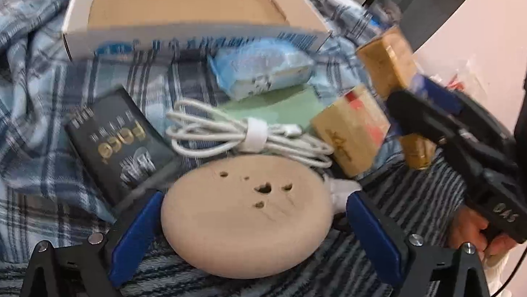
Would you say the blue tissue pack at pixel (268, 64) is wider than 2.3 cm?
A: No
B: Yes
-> B
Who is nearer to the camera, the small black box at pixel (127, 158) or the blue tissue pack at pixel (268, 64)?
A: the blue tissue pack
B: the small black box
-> B
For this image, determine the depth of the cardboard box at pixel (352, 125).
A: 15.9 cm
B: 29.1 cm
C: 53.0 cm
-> A
